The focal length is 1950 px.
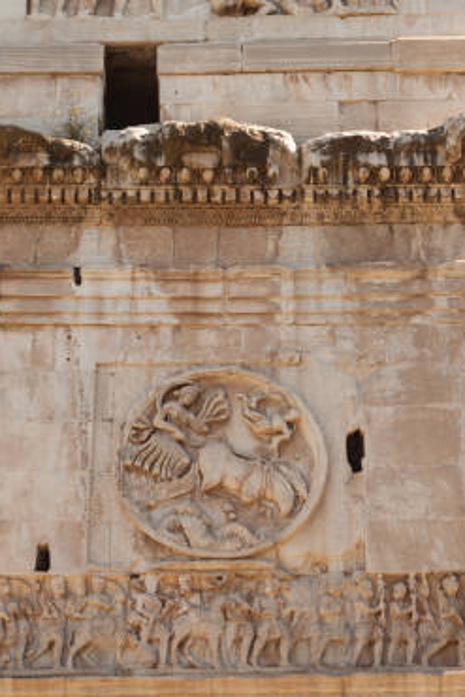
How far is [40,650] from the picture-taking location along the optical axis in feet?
55.4

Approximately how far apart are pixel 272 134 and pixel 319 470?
3232 millimetres

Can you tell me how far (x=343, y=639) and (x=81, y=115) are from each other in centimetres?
582

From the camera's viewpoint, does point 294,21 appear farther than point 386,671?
Yes

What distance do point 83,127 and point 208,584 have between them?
4796 millimetres

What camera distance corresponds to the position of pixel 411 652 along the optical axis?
1692cm

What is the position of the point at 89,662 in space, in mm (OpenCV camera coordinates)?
(-1237, 2706, 16923)

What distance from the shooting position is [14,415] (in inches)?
700

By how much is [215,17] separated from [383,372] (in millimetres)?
4385

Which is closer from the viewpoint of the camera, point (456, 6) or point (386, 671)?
point (386, 671)

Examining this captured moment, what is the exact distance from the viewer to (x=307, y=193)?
18.4m

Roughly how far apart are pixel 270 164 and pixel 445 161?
165 cm

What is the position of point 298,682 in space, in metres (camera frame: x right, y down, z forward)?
(0.56, 2.85, 16.74)

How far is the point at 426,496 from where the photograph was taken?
17.5 m

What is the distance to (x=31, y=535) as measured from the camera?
17296 mm

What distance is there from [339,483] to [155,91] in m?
5.14

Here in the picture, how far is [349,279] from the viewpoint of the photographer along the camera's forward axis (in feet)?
59.9

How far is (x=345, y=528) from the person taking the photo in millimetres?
17453

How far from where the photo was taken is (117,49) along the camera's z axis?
64.7ft

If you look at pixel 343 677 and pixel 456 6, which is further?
pixel 456 6

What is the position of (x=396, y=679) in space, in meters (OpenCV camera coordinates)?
(1.39, 2.81, 16.74)
